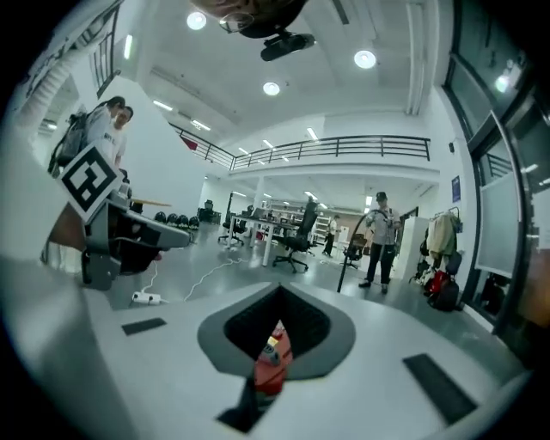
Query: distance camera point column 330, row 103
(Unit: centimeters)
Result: About 352.6 centimeters.
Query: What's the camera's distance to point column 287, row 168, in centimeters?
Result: It's 429.8 centimeters away.
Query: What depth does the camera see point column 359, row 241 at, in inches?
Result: 140.8 inches, roughly.
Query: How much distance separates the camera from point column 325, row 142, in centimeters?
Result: Around 390.4 centimeters.
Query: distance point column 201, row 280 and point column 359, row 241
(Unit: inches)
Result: Looks like 160.0 inches.
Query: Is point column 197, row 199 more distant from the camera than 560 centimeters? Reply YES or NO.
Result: NO
